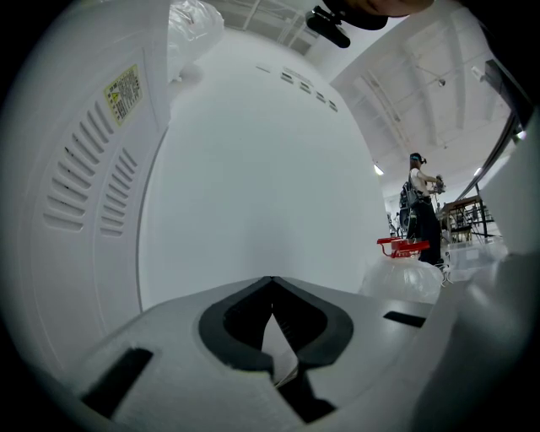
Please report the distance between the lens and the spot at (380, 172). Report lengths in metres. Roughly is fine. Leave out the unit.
4.33

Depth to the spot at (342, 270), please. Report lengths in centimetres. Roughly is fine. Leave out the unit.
38

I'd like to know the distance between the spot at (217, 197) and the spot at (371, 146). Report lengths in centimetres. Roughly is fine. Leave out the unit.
536

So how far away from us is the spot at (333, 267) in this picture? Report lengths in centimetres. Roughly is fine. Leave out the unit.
36

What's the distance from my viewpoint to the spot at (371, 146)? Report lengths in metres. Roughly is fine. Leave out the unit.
3.39

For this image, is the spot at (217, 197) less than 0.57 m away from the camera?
Yes

